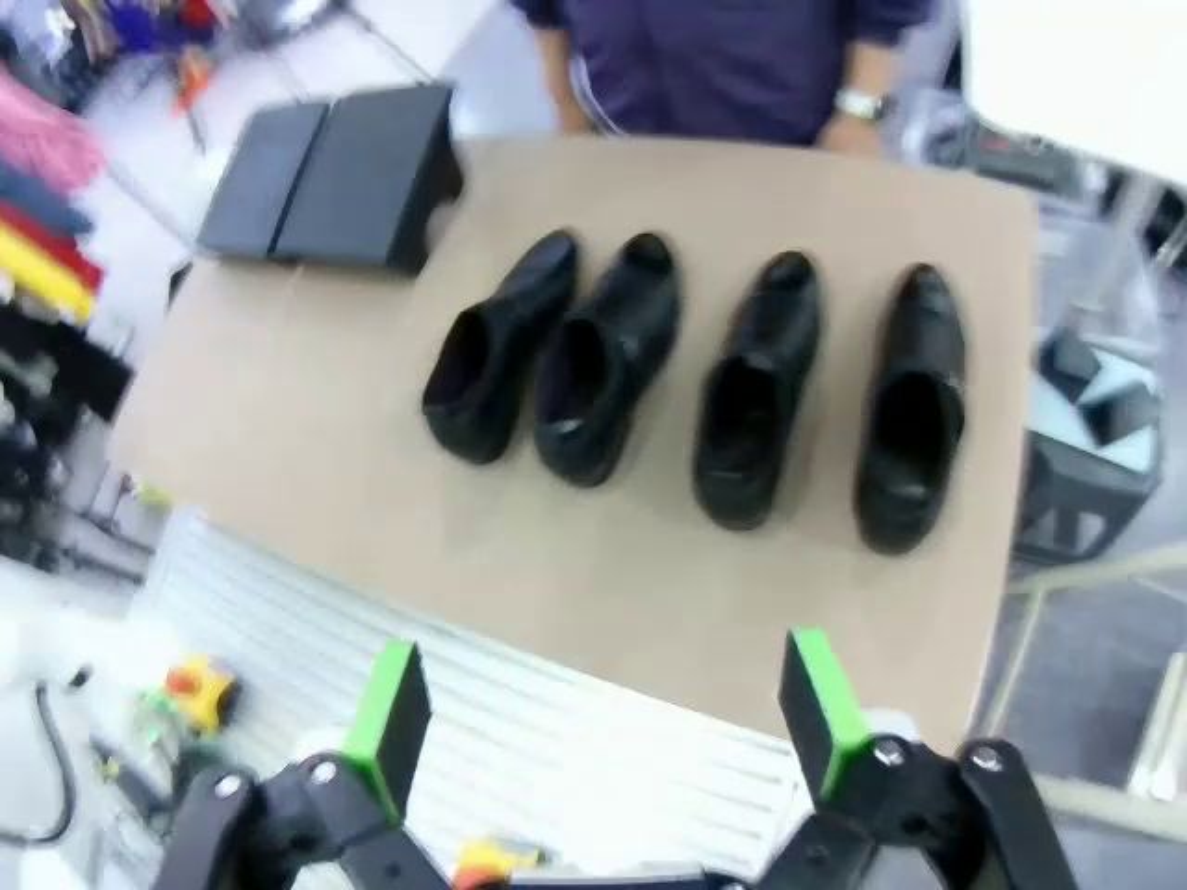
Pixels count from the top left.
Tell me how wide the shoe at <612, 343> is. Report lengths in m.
0.096 m

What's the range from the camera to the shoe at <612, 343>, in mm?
559 mm

